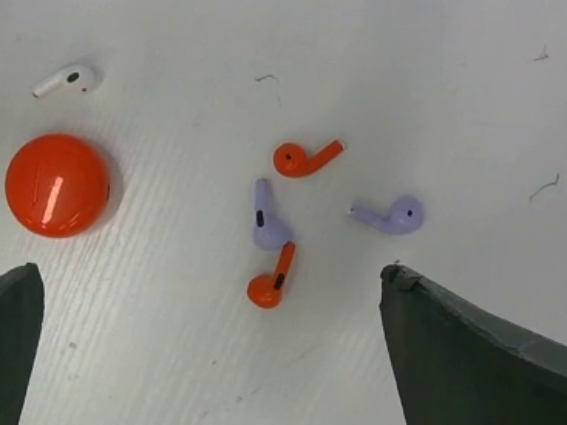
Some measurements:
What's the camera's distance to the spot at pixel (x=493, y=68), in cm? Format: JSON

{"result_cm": 28}

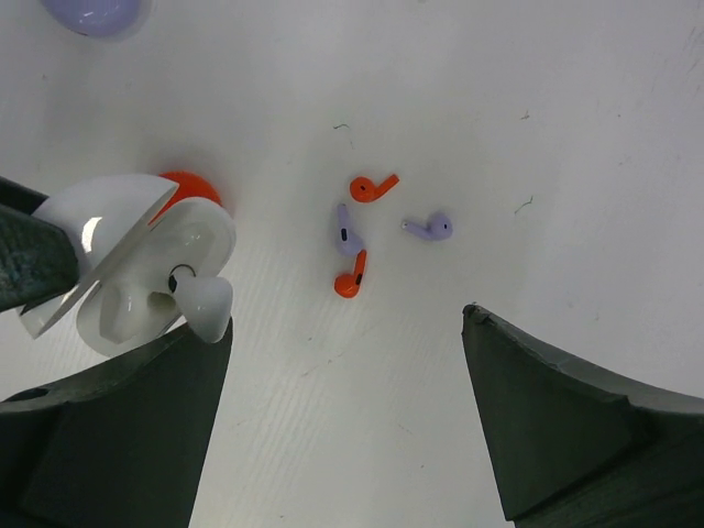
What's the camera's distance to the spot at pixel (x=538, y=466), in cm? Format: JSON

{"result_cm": 9}

